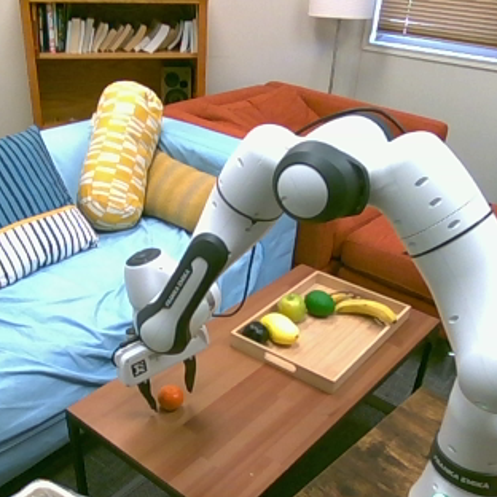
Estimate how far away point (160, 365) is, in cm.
125.0
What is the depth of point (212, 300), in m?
1.11
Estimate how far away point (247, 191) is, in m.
0.90
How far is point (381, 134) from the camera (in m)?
0.83
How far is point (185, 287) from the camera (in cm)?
99.2
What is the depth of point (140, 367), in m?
1.23
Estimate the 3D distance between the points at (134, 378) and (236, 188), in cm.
46.8
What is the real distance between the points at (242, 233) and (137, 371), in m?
0.41
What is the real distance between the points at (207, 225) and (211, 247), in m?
0.04
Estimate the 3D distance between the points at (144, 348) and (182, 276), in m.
0.27
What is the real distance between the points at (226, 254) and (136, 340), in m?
0.33
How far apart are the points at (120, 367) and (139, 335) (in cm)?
7.2
